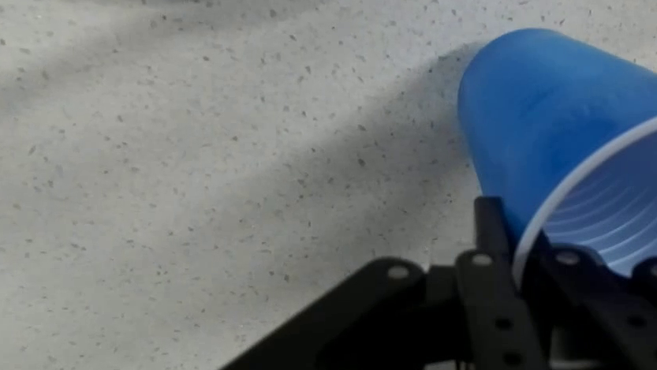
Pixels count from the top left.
<question>In this picture, how far from the camera is the point at 371,270? A rough figure will do.</question>
<answer>It's about 5 inches away.</answer>
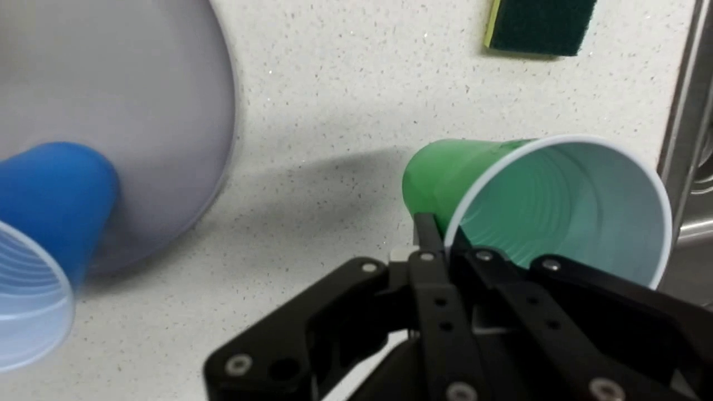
<question>In this picture, how far from the camera is the blue cup at 60,189? A rough figure will do.</question>
<answer>It's about 8 inches away.</answer>
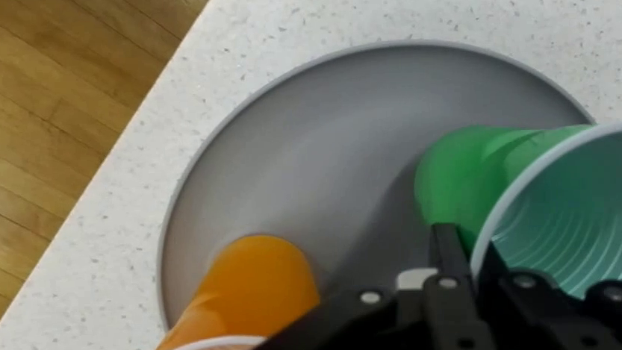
<question>In this picture, how far from the camera is the point at 282,17? A rough figure will do.</question>
<answer>It's about 10 inches away.</answer>
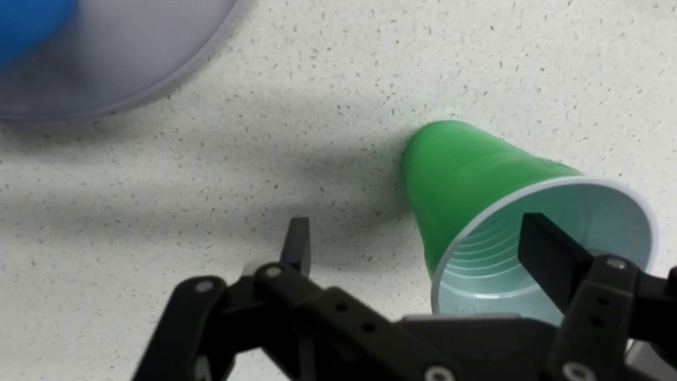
<question>In this picture, how far from the camera is the green cup at 455,176? A rough figure will do.</question>
<answer>It's about 7 inches away.</answer>
